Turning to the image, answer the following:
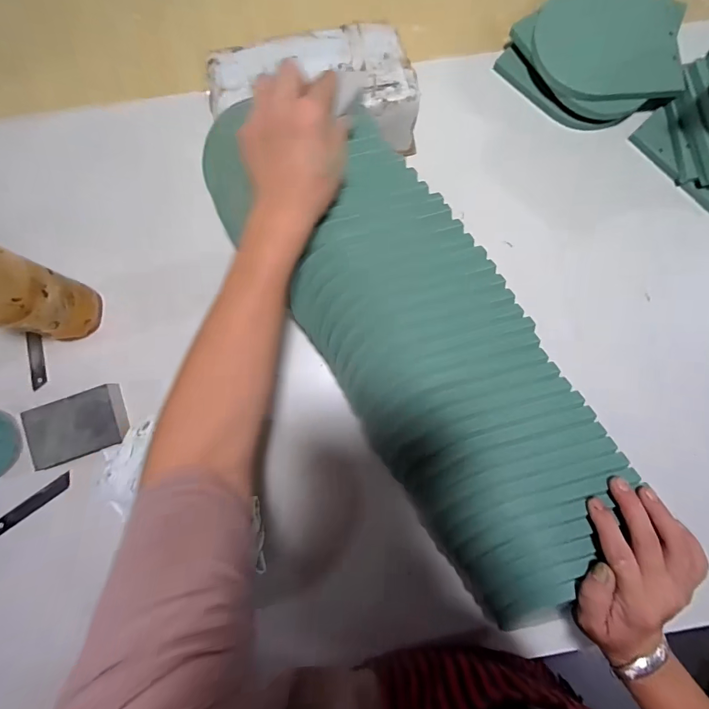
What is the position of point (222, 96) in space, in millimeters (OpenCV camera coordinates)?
(-136, -268, 385)

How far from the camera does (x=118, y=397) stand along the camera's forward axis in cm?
44.6

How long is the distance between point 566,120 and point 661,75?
0.348 feet

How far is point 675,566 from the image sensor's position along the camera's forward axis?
29.6cm

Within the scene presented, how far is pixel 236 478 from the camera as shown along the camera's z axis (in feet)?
0.879

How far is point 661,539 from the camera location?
30.2 cm

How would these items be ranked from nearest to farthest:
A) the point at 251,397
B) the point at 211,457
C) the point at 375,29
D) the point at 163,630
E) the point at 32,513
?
the point at 163,630 → the point at 211,457 → the point at 251,397 → the point at 375,29 → the point at 32,513

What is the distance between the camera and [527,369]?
0.340 meters

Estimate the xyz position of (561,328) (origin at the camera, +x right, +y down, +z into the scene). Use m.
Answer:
(0.400, -0.050, 0.707)

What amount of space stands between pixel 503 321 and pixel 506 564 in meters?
0.226

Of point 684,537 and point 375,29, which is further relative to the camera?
point 375,29

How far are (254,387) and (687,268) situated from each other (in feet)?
2.183

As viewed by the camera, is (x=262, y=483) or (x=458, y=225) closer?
(x=458, y=225)

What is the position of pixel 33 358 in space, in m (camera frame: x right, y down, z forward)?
(-0.387, 0.004, 0.463)

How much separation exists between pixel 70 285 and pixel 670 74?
29.44 inches

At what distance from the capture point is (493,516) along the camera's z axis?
34.3 cm

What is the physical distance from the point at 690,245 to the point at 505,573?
1.769 ft

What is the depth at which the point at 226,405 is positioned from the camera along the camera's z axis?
10.89 inches

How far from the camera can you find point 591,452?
1.095 feet

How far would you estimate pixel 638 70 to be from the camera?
0.443 meters

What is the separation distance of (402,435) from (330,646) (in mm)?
257

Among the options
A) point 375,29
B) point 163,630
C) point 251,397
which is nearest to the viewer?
point 163,630

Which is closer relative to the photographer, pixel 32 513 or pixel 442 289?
pixel 442 289
